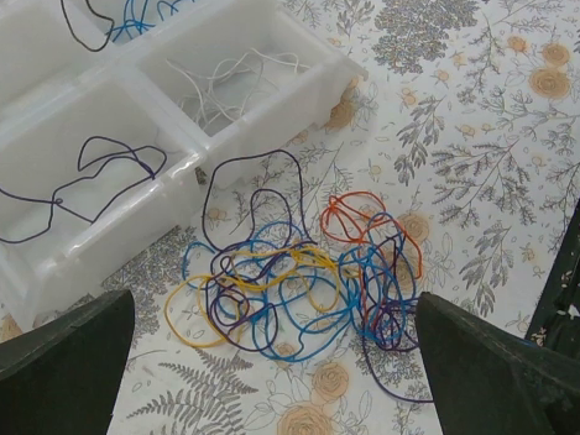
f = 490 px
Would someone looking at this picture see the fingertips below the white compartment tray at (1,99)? yes
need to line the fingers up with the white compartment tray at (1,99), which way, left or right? left
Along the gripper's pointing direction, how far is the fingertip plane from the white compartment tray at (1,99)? 32 cm
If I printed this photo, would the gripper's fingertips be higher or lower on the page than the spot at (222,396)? higher
